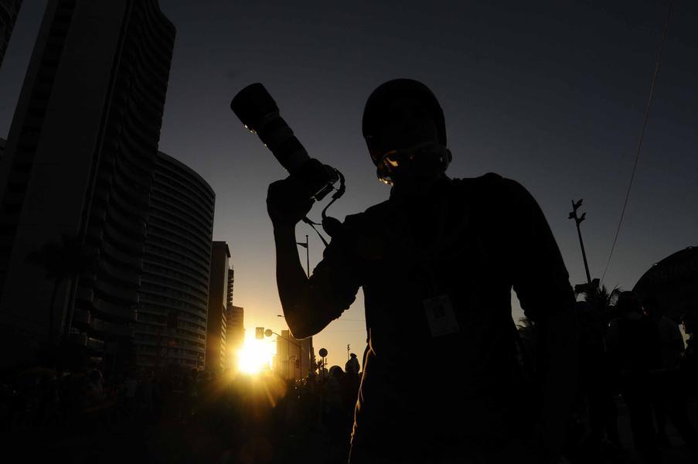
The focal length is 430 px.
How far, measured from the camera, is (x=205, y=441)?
10.9 m

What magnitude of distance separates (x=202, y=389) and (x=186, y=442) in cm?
674

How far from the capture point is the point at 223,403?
1156 centimetres

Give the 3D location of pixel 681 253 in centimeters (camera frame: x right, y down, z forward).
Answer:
(3164, 202, 4138)

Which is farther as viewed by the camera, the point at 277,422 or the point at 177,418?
the point at 177,418

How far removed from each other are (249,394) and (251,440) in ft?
3.82

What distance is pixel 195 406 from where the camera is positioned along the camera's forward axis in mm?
18438

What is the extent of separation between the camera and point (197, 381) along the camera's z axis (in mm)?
20141

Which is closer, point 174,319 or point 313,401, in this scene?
point 313,401

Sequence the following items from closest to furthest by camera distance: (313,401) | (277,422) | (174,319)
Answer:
(277,422) < (313,401) < (174,319)

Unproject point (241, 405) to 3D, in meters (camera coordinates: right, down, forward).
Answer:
(-2.82, 4.55, 11.39)

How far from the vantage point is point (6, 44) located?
72.8 metres

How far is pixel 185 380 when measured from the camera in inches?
846

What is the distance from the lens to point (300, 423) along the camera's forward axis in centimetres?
1642

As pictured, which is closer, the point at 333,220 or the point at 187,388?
the point at 333,220

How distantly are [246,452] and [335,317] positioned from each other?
868 cm

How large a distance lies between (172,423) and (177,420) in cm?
153

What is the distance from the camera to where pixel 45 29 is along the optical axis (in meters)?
78.5

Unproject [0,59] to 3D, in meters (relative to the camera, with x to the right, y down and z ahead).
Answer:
(-57.74, -28.49, 72.00)

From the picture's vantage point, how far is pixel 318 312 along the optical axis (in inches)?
59.6

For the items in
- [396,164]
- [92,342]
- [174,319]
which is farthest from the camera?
[92,342]

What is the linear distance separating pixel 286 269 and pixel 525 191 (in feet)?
2.67

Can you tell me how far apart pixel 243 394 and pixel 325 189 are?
36.6ft
